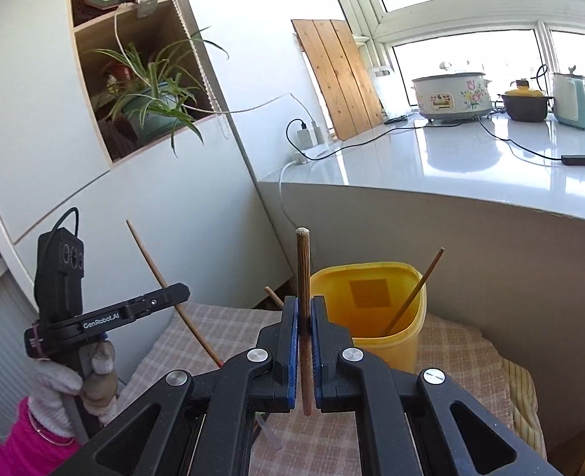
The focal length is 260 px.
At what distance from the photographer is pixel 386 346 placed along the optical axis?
0.686 ft

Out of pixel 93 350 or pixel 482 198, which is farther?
pixel 482 198

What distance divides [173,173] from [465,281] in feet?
2.012

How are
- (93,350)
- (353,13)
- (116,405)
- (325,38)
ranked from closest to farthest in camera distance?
(93,350)
(116,405)
(325,38)
(353,13)

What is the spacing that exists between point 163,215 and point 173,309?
0.780 ft

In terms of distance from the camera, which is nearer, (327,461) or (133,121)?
(327,461)

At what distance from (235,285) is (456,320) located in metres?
0.549

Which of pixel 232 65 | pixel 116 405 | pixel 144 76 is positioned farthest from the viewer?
pixel 232 65

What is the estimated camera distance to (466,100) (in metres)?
0.540

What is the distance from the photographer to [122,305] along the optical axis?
0.566 feet

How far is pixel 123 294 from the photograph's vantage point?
0.520 m

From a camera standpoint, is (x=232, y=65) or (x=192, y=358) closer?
(x=192, y=358)

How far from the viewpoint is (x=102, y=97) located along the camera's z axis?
66.8 cm

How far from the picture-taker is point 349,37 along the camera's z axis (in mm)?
733

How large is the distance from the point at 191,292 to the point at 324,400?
0.630 metres

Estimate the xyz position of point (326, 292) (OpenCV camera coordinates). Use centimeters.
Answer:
(4.4, 7.1, 33.5)

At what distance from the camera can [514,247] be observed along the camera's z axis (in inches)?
9.40

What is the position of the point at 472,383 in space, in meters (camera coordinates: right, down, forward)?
(0.223, 0.185, 0.234)

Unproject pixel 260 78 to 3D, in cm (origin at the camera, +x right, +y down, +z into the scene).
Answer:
(-9.0, -42.1, 60.2)

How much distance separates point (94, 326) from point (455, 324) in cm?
45.6

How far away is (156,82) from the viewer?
1.218 feet

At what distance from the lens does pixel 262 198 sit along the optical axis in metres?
0.693

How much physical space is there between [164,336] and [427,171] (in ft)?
2.097
